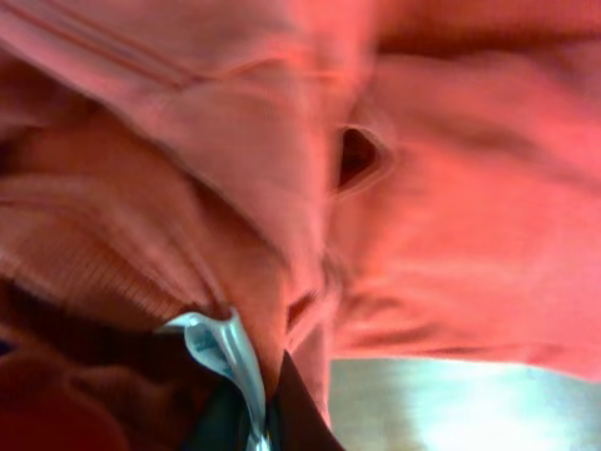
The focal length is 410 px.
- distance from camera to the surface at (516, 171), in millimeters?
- Its depth is about 220 millimeters.
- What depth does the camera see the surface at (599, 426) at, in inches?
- Looks like 14.2 inches.
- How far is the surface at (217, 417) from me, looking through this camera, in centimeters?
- Maybe 6.2 centimeters.
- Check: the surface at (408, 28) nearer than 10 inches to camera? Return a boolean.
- true
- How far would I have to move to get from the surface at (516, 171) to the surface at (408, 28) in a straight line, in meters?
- That's roughly 0.092 meters.
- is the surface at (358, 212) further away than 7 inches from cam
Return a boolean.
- true
